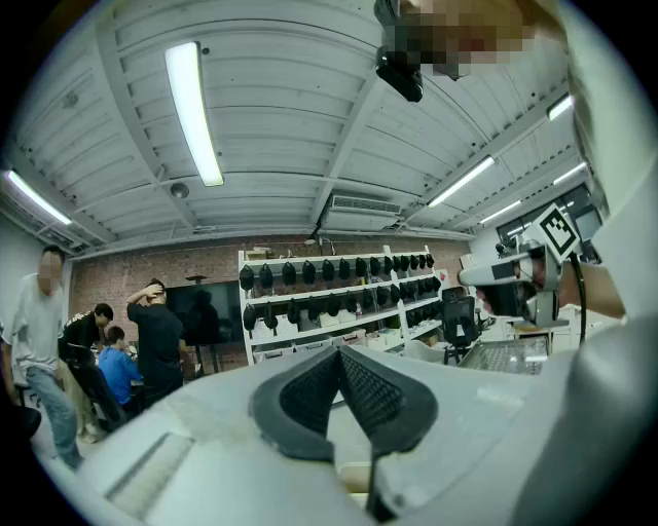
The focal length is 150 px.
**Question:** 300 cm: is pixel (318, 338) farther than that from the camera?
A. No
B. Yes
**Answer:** A

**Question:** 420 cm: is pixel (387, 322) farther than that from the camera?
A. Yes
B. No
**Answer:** B

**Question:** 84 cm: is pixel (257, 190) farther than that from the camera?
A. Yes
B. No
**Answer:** A

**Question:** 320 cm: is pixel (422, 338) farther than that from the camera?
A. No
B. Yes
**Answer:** A

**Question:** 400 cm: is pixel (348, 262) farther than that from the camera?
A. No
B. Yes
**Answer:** A

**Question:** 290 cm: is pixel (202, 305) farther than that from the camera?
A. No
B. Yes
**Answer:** A

